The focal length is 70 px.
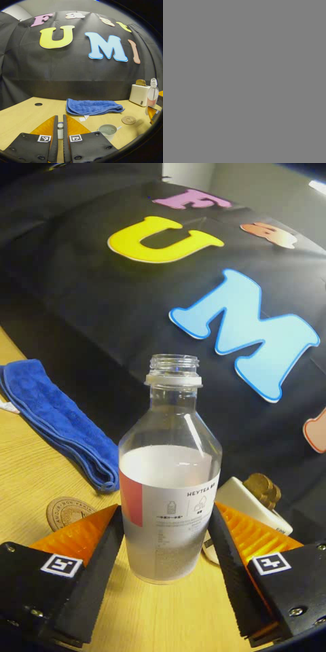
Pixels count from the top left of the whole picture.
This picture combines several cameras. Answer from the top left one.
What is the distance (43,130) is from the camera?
6.1 cm

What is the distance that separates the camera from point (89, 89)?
1.915ft

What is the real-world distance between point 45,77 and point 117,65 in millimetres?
637

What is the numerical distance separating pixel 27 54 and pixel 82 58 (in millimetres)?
508

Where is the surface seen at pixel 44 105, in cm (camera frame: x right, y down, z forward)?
(-25.2, 19.3, 43.5)

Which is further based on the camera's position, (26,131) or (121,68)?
(121,68)

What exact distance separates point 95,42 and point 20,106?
825mm

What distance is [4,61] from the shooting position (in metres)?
0.395

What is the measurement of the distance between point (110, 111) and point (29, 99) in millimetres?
632

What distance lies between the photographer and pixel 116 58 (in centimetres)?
56.9

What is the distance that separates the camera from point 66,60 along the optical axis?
0.553 meters

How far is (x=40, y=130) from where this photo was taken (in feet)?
0.192

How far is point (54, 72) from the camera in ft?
1.795

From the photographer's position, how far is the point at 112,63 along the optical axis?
1.891 ft

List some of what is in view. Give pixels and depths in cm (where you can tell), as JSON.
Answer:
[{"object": "small white teapot lid", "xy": [60, 132], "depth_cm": 6.9}, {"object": "folded blue towel", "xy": [93, 106], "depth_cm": 42.7}, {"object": "wooden table", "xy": [12, 120], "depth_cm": 16.4}, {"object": "white toaster", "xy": [139, 94]}]

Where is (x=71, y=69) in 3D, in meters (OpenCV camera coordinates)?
(-0.078, -0.104, 0.560)

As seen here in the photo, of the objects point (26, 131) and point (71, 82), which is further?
point (71, 82)

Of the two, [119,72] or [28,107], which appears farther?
[119,72]
